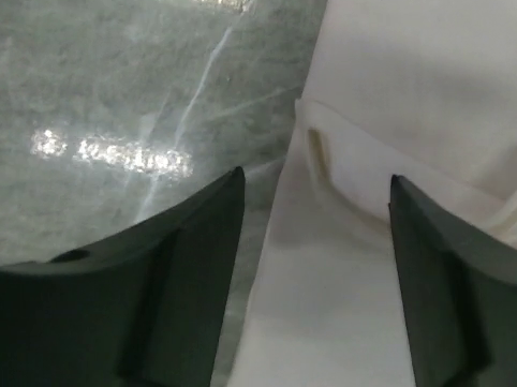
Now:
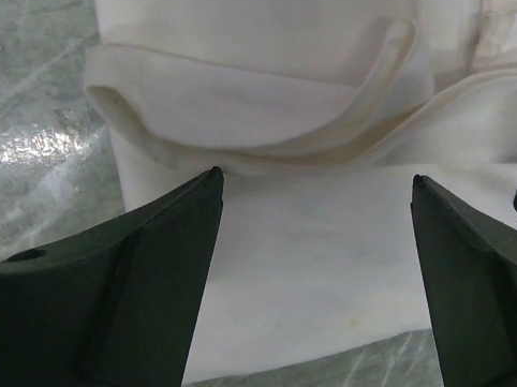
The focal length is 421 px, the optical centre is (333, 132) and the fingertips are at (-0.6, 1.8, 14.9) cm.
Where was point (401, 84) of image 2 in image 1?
out of view
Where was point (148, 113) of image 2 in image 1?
[332, 162]
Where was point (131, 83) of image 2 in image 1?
[333, 136]
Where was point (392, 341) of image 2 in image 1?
out of view
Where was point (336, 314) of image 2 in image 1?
out of view
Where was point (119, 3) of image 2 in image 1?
[327, 72]
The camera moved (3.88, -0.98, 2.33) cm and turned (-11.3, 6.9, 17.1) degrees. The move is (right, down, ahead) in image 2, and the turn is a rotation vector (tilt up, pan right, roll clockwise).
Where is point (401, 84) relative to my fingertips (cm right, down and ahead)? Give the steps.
In image 1: out of view, so can't triangulate
Estimated depth ≈ 16.1 cm
Right of the camera = (x - centre x) · depth / focal length = (401 - 333) · 16.1 / 421 = 2.6 cm
Down from the camera = (y - centre y) · depth / focal length = (84 - 132) · 16.1 / 421 = -1.8 cm
From the fingertips = (right, down, depth) - fingertips = (2.6, -1.8, 16.1) - (-0.6, 1.8, 14.9) = (3.2, -3.6, 1.2) cm
Is that point where the fingertips would close? no
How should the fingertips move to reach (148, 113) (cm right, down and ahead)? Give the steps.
In image 1: (332, 162)
Lens distortion: small
Corrected for the turn = (332, 162) rotated by (11.3, -6.9, -17.1) degrees = (278, 86)
Disparity in x = 278 - 148 = 130 px
Pixels from centre = 278 - 333 = -55 px
Depth = (focal length · move right - pixels from centre · move ahead) / disparity = (421 · 3.88 - (-55) · 2.33) / 130 = (1633.48 - (-128.15)) / 130 = 1761.63 / 130 = 13.6 cm
Right of the camera = (x - centre x) · depth / focal length = (148 - 333) · 13.6 / 421 = -6.0 cm
Down from the camera = (y - centre y) · depth / focal length = (113 - 132) · 13.6 / 421 = -0.6 cm
From the fingertips = (right, down, depth) - fingertips = (-6.0, -0.6, 13.6) - (-0.6, 1.8, 14.9) = (-5.4, -2.4, -1.3) cm
Is that point where the fingertips would close? no
